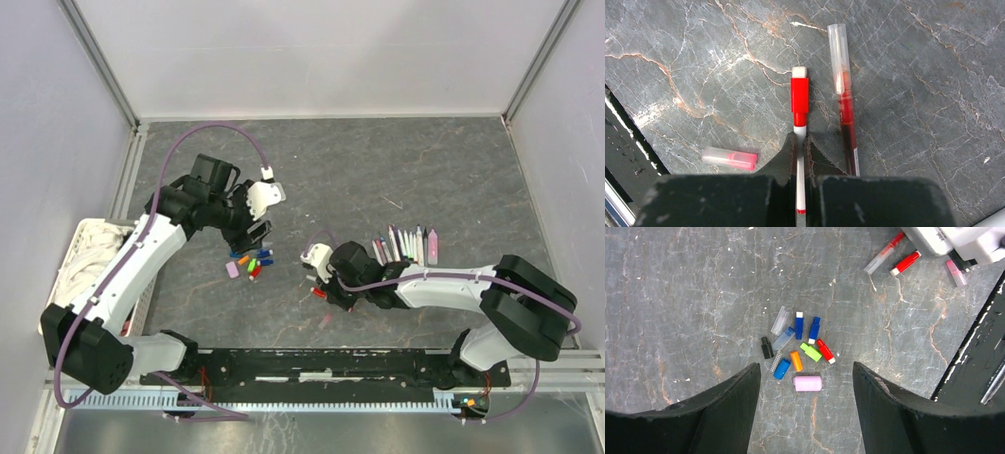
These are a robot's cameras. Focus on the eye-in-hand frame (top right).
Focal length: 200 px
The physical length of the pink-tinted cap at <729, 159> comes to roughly 4 cm.
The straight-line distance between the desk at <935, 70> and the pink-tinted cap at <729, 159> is 16 cm.
